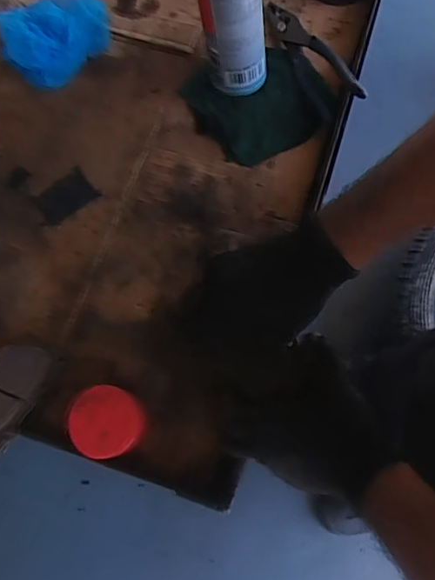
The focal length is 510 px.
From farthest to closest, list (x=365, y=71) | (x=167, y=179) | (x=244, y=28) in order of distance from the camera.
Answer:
(x=365, y=71), (x=167, y=179), (x=244, y=28)

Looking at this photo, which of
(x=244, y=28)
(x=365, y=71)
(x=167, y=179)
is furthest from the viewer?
(x=365, y=71)

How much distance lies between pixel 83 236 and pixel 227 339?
0.198 m

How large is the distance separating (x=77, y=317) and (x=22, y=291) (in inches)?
2.83

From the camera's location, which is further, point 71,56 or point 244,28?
point 71,56

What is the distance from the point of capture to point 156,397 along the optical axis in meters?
0.508

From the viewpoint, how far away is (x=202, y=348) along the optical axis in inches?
20.55

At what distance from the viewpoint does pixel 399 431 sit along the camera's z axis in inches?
19.85

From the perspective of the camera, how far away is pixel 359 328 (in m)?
1.103

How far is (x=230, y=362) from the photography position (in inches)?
20.31

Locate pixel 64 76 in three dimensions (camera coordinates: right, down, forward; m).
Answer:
(-0.187, -0.262, 0.626)

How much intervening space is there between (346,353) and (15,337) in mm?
736

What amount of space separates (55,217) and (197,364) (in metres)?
0.236

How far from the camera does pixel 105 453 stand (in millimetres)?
452

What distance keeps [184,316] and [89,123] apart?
0.270 m

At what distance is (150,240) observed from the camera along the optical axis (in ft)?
1.832

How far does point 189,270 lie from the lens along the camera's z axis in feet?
1.790

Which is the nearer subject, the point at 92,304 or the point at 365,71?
the point at 92,304

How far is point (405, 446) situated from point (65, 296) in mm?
383

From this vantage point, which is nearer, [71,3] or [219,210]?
[219,210]

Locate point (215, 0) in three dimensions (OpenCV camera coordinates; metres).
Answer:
(-0.002, -0.278, 0.486)

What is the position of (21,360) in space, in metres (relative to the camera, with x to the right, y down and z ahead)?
(-0.190, 0.068, 0.499)

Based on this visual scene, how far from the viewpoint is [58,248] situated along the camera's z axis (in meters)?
0.568
